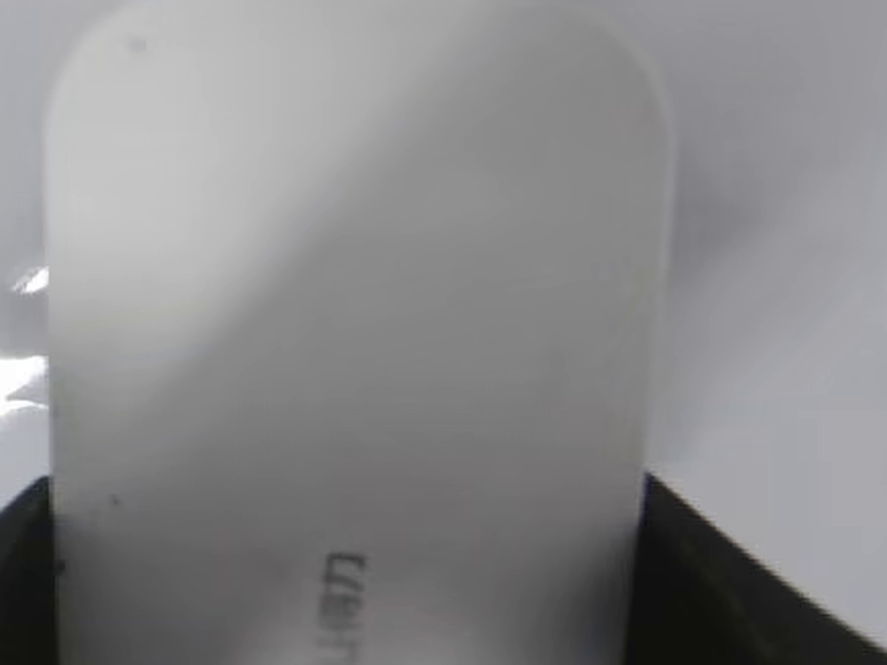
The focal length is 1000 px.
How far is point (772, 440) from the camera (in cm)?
20.4
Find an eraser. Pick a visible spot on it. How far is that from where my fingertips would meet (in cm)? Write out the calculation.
Where the fingertips would meet: at (336, 536), depth ≈ 12.1 cm
Eraser: at (352, 342), depth ≈ 10.2 cm
Forward = object depth - fingertip depth = 10.2 - 12.1 = -1.9 cm
Right of the fingertips ≈ 0.2 cm
Down from the fingertips ≈ -2.4 cm
Distance = √(forward² + right² + down²) = √((-1.9)² + 0.2² + (-2.4)²) = 3.1 cm
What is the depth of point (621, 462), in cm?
10.4
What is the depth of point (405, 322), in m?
0.101
